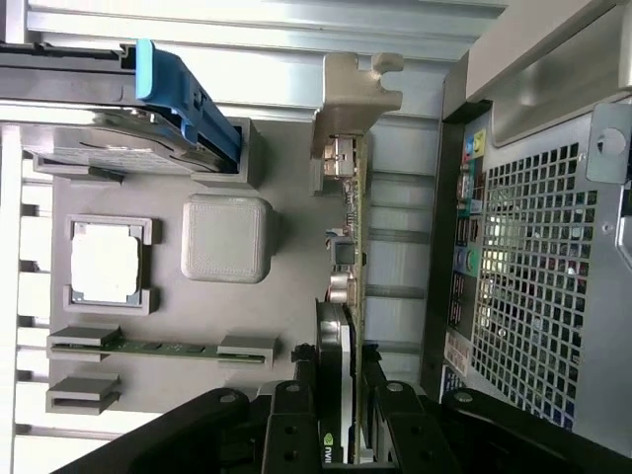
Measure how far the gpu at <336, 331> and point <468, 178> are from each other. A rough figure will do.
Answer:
They're about 15 cm apart.
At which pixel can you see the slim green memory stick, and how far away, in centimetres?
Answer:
<149, 346>, 26 cm
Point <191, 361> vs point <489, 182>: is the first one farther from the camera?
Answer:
yes
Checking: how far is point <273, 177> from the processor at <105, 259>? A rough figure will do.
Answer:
Roughly 12 cm in a straight line.
